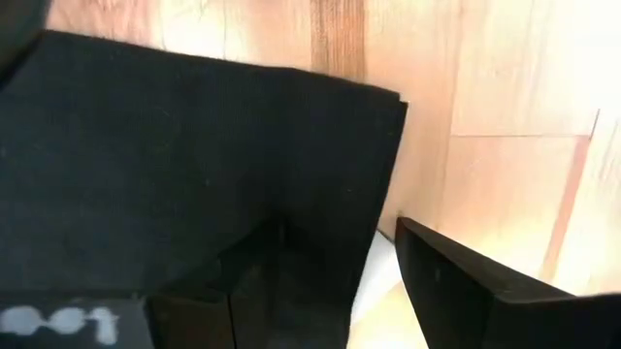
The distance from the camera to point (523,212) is 3.9 in.
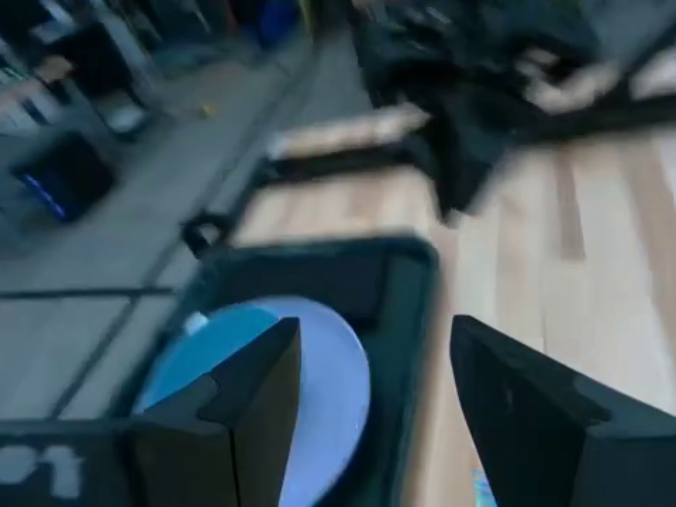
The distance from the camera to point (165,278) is 91.2 in.
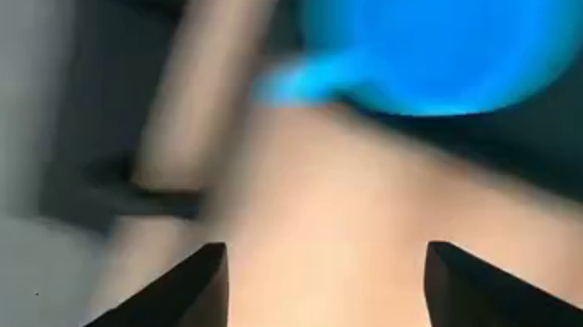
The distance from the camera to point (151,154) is 12.1 in.
